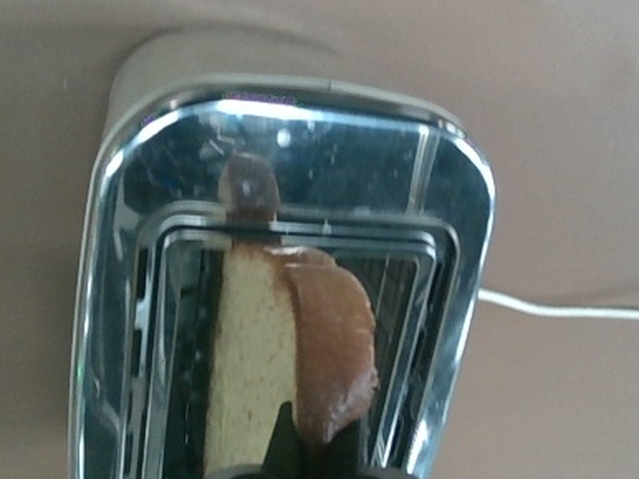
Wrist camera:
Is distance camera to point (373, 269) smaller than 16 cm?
nope
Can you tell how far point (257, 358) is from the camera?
18.8 cm
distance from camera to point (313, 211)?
22.9 cm
